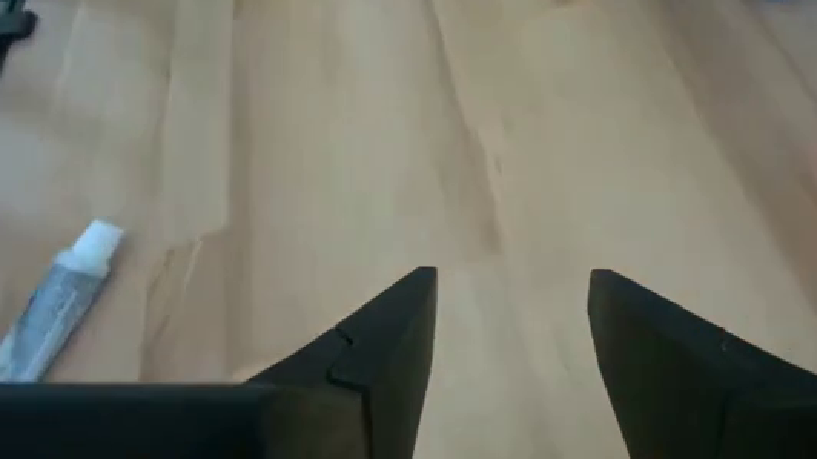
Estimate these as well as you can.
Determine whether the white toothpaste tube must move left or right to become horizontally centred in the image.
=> right
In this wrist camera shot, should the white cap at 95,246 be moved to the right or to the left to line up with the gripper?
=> right
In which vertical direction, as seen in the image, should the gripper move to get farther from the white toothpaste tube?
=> up
